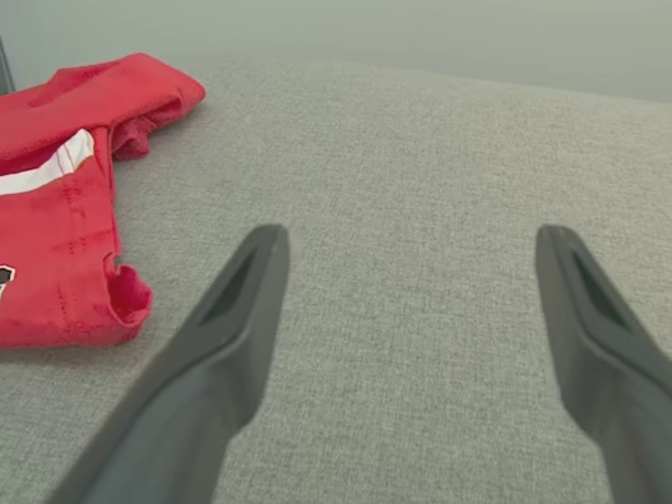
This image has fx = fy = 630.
### Find the real distance, not the image one, between point <265, 32> and point <540, 378>.
67.4cm

### Tell me how far into the scene point <284, 443> sits, measured from the camera.
22.0cm

### Say the depth of point <528, 474>.
21.0cm

### In this picture, how far from the camera is point <540, 378>?
23.6cm

### Report the point-to-point distance between point <109, 466> and point <38, 351>.
20.6cm

### Camera-to-point <265, 32> range?
79.8cm

### Of point <109, 466> and point <389, 189>, which has the smaller depth?
Point <109, 466>

### How far back from the lens is point <38, 351>?
25.0cm

